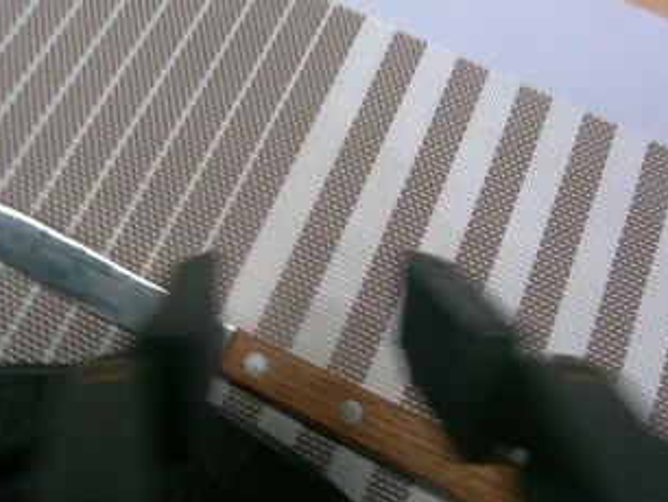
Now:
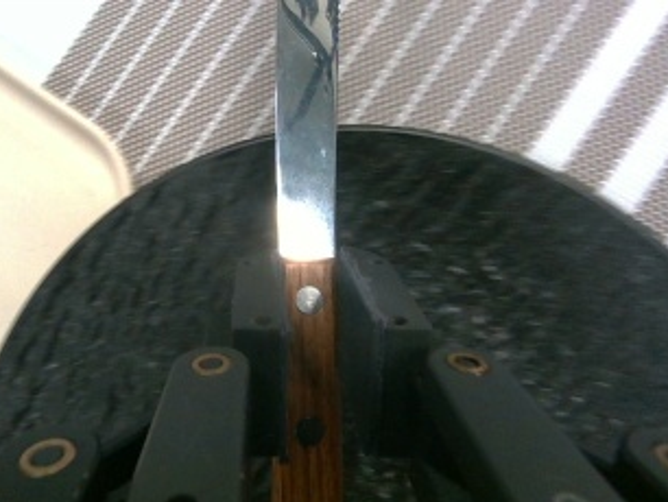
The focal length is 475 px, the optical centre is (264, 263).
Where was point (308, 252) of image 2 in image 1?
out of view
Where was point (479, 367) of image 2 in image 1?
on the gripper
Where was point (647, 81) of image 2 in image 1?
[312, 250]
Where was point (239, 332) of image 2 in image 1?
on the gripper
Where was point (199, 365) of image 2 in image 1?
on the gripper
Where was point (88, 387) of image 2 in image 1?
out of view
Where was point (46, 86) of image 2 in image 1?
out of view
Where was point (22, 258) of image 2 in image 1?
out of view
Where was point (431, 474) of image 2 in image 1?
on the gripper
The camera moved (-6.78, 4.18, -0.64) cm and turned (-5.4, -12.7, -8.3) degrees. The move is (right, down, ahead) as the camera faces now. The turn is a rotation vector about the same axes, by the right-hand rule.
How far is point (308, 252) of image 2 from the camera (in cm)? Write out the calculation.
In image 1: out of view, so can't triangulate
Depth ≈ 9.8 cm
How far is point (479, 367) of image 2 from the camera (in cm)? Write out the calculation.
In image 1: it moves with the camera, so can't triangulate
Depth ≈ 7.1 cm
